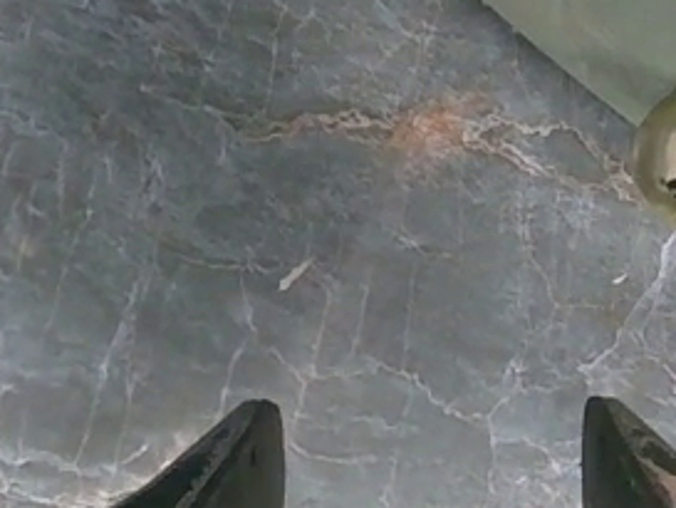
Camera distance of the spot at (283, 236), in inches? Answer in JSON.
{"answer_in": 7.6}
How far would I have to move to get from the spot at (6, 102) to the spot at (593, 137) in a straight line, in inches? Answer in JSON.
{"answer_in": 4.3}
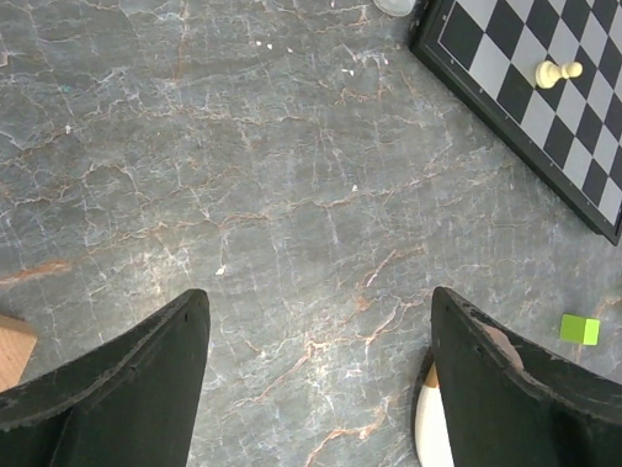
Camera distance of the spot at (344, 382), in inches? Answer in JSON.
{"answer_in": 14.1}
How far would I have to move to get from the spot at (12, 237) to the spot at (58, 159) in a straight line, in inches? Answer in JSON.
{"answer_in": 1.6}
